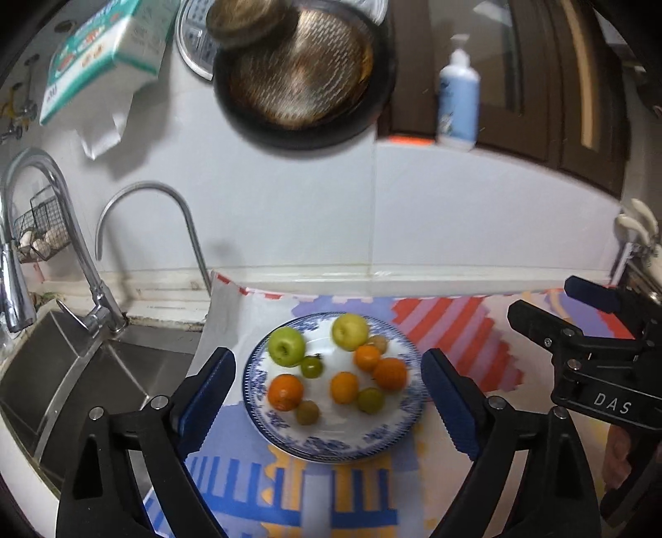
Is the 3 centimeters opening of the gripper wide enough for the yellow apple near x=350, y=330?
No.

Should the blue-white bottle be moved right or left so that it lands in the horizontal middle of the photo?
Left.

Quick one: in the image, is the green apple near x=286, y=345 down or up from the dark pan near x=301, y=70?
Down.

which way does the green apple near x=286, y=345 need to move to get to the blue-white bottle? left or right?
Right.

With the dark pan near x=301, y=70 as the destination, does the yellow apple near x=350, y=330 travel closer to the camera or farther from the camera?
Closer.

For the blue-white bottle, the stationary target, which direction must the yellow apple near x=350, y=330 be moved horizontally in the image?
Right.

